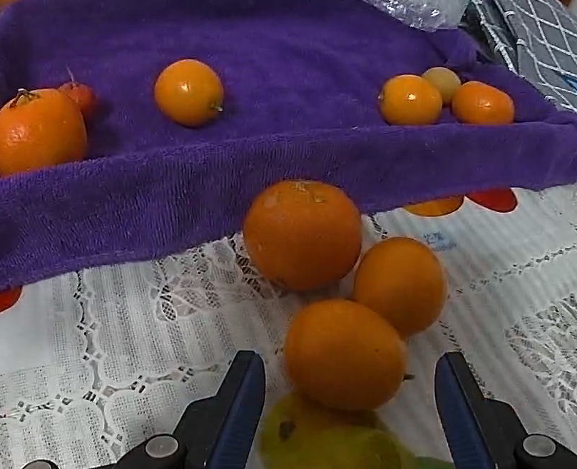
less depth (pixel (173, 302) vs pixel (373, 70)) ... pixel (173, 302)
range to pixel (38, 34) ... 0.231 metres
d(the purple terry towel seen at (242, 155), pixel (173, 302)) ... 0.054 metres
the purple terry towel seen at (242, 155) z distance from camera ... 0.147 metres
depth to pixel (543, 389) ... 0.139 metres
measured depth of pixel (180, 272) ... 0.153 metres
